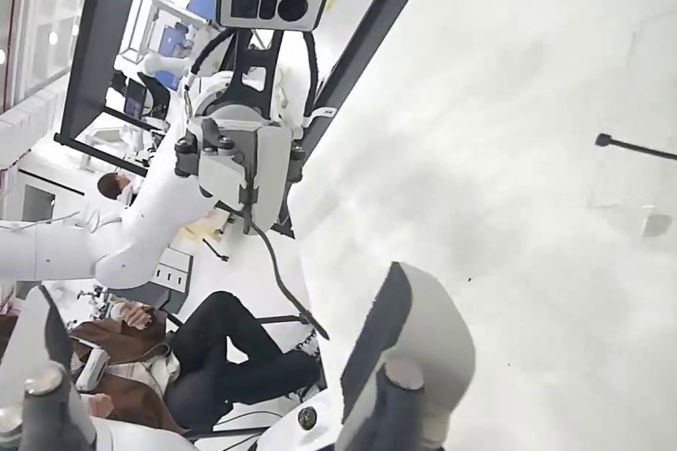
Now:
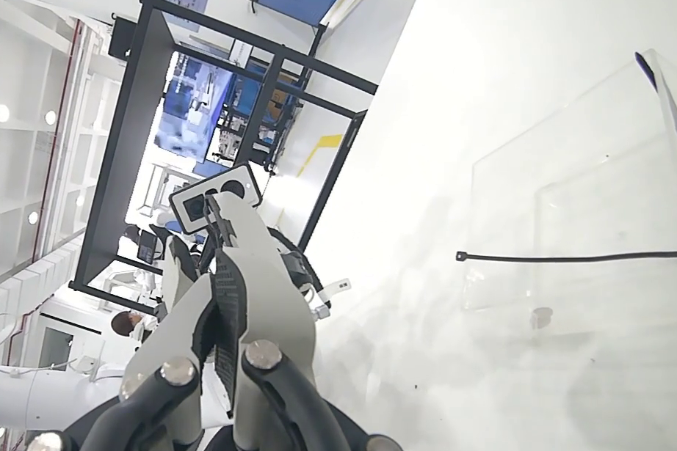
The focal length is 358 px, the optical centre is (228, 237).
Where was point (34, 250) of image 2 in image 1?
[5, 96]
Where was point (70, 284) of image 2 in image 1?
[55, 136]
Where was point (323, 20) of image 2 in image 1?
out of view
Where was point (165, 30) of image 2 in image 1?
out of view
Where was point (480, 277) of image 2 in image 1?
[584, 171]
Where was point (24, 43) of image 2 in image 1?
out of view
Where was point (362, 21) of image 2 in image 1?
out of view
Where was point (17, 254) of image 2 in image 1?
out of view
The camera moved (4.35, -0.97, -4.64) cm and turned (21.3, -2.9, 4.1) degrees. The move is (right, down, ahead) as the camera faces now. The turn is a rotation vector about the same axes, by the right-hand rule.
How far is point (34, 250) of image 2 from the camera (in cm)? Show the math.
Match in image 1: (5, 96)
Lens distortion: small
Corrected for the turn = (5, 96) rotated by (-21.3, 2.9, -4.1) degrees = (38, 251)
Shift in x = 38 - 34 = 4 px, too small to triangulate
Depth: about 441.8 cm
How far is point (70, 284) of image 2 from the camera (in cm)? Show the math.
Match in image 1: (55, 136)
Lens distortion: small
Corrected for the turn = (55, 136) rotated by (-21.3, 2.9, -4.1) degrees = (79, 284)
Shift in x = 79 - 70 = 9 px, too small to triangulate
Depth: about 93.6 cm
